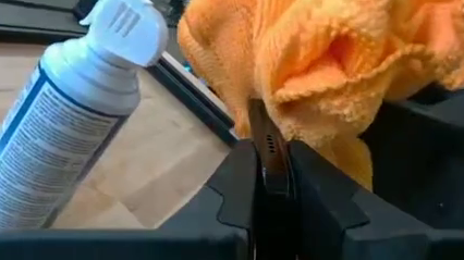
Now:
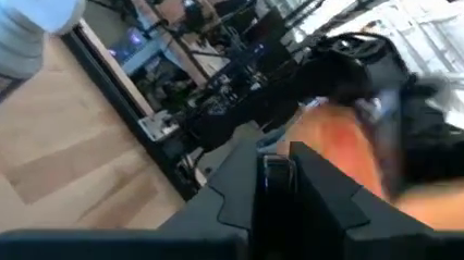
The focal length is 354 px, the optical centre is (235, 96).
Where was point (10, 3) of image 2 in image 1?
[102, 47]
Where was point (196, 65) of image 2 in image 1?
hidden
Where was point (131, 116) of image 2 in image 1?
[220, 126]
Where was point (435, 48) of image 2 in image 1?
out of view
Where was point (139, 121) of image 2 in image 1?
[230, 130]
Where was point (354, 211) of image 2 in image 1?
on the gripper
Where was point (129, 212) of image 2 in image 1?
hidden
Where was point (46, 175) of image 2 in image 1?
[158, 198]
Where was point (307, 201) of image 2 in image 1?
on the gripper
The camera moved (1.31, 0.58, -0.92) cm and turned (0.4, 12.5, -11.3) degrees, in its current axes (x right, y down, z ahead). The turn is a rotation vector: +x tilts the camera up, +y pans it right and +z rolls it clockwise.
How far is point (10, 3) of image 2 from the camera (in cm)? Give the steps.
Match in image 1: (102, 47)
Lens distortion: small
Without the rotation = (102, 47) rotated by (-0.4, -12.5, 11.3) degrees = (19, 8)
Shift in x = 19 − 10 = 9 px, too small to triangulate
Depth ≈ 20.0 cm
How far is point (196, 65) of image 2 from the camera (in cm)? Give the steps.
Match in image 1: hidden, so can't triangulate
Depth ≈ 232.3 cm
